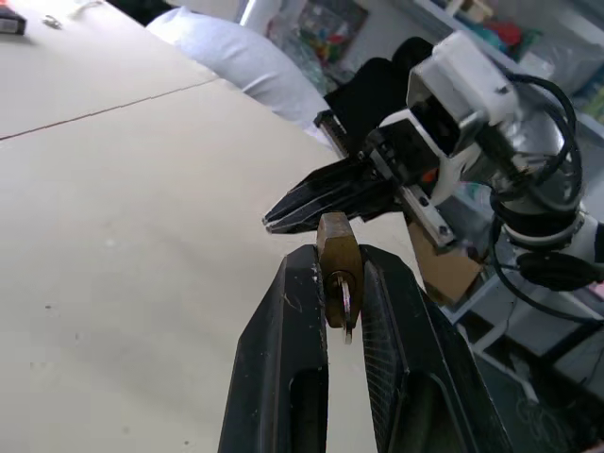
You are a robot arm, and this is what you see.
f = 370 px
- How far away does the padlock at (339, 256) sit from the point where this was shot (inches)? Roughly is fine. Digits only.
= 4
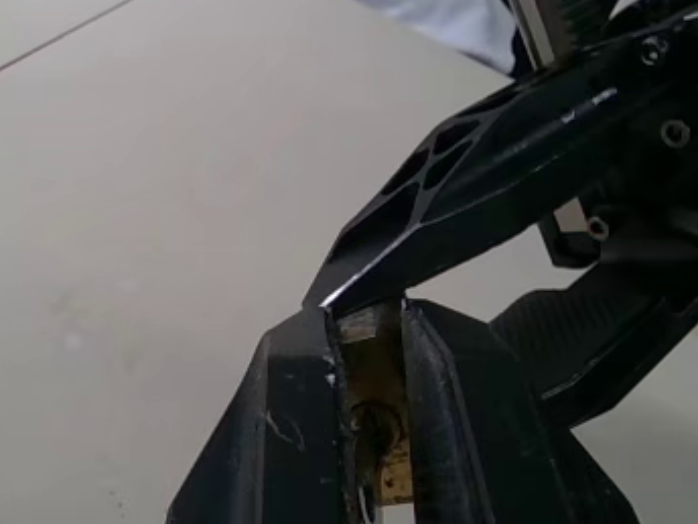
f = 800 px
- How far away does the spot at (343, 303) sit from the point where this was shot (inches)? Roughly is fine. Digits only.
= 4
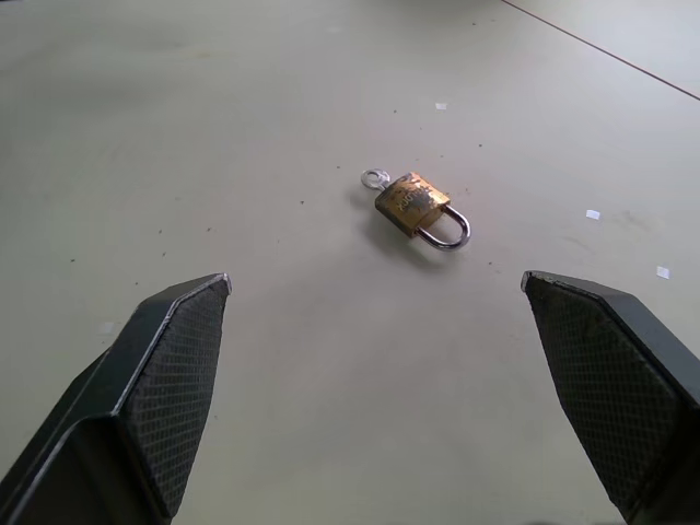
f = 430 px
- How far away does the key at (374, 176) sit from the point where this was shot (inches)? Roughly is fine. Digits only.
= 8
